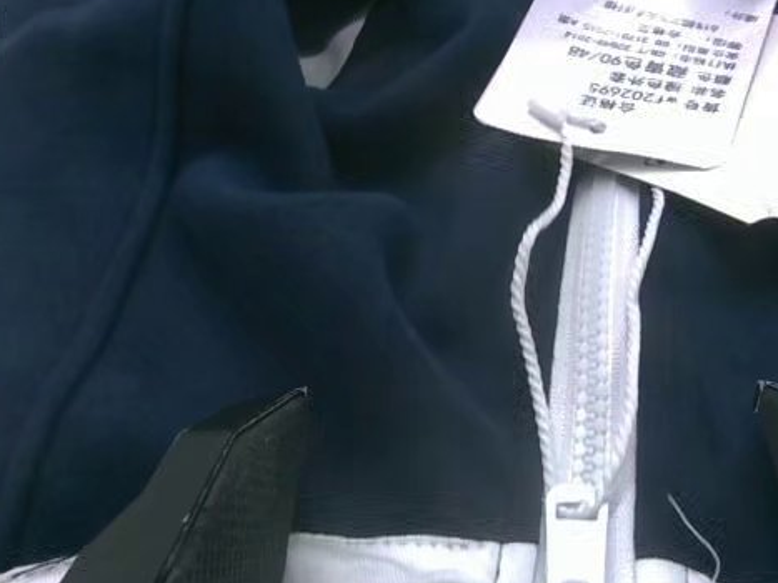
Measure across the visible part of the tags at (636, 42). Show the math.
Physical size ≈ 4.7 cm
Edge pixels: (524, 17), (755, 69)
Size in the image = √((755 − 524)² + (69 − 17)²) = 237 px
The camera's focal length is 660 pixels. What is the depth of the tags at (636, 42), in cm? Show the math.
Depth = focal length × physical size / size in the image = 660 × 4.7 / 237 = 13.1 cm
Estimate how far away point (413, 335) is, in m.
0.101
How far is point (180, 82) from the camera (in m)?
0.115
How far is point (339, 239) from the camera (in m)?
0.101
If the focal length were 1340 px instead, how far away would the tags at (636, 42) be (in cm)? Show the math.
Depth = focal length × physical size / size in the image = 1340 × 4.7 / 237 = 26.6 cm
